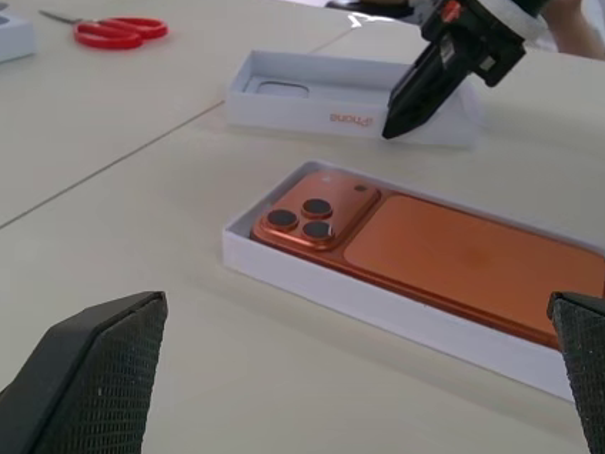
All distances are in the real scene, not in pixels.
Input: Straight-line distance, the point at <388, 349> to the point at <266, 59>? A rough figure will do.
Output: 33 cm.
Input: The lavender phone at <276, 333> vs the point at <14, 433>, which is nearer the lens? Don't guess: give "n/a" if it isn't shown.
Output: n/a
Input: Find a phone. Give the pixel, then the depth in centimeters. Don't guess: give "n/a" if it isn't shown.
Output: <437, 241>, 27 cm
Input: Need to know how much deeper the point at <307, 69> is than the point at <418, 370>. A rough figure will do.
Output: 27 cm.
